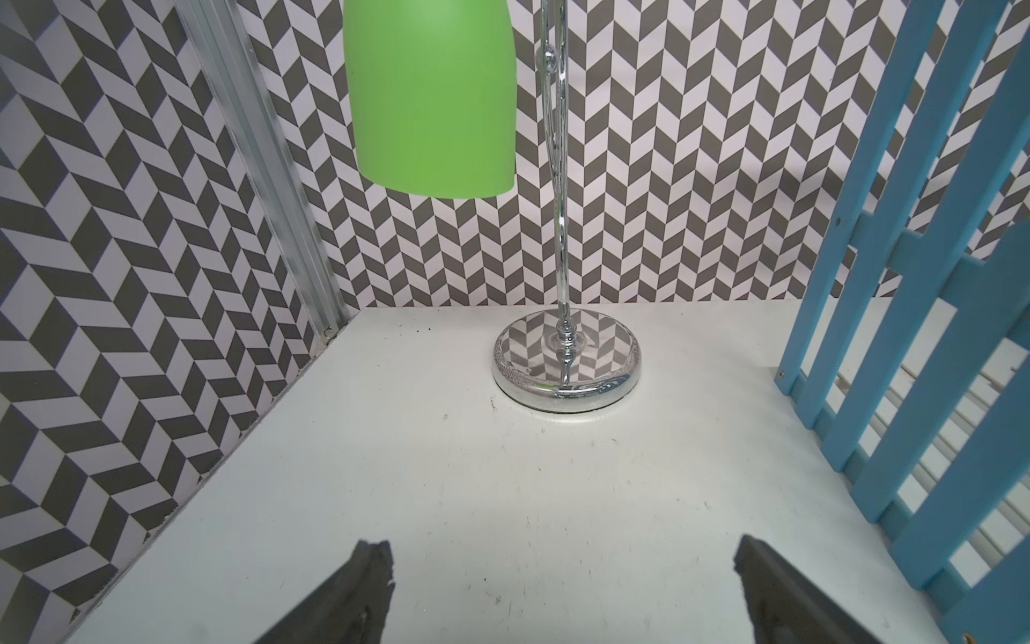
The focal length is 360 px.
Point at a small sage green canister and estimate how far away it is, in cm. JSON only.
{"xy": [427, 52], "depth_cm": 14.5}
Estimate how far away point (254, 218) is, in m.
0.37
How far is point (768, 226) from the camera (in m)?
0.43
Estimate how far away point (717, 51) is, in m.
0.34
